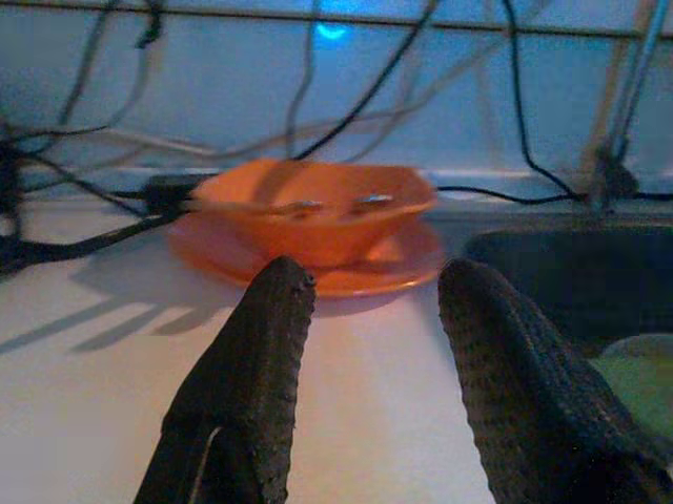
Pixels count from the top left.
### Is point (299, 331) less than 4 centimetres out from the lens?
No.

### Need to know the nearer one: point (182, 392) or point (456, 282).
Point (182, 392).

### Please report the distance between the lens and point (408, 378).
22.7 centimetres.

